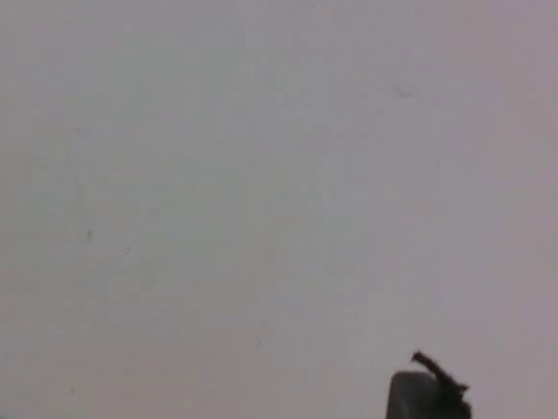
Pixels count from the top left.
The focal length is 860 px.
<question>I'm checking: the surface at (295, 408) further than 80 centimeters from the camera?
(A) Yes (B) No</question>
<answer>B</answer>
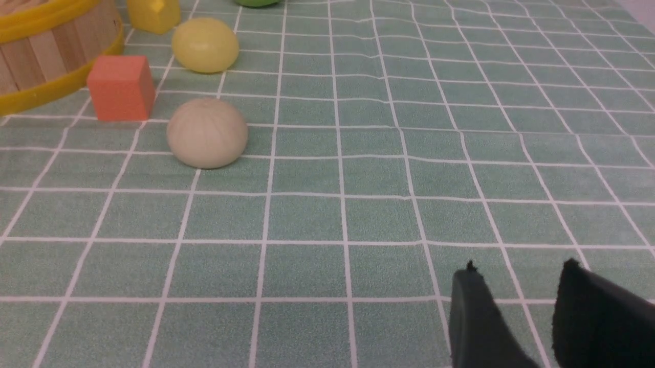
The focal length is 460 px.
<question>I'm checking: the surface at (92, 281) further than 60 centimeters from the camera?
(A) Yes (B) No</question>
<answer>B</answer>
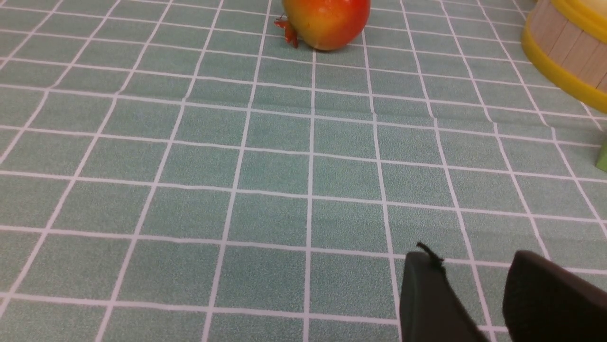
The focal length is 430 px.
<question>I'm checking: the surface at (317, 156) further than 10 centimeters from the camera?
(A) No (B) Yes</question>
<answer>B</answer>
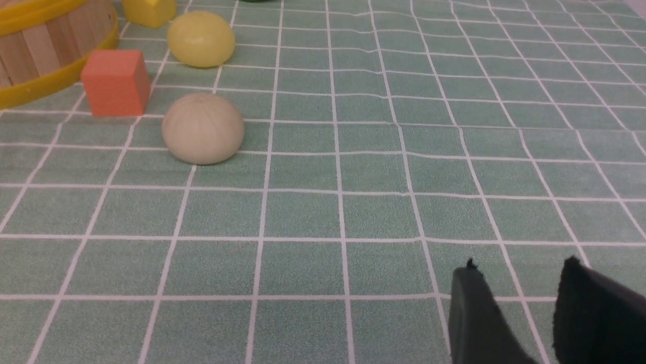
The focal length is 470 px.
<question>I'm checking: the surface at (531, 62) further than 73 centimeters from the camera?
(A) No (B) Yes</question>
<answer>A</answer>
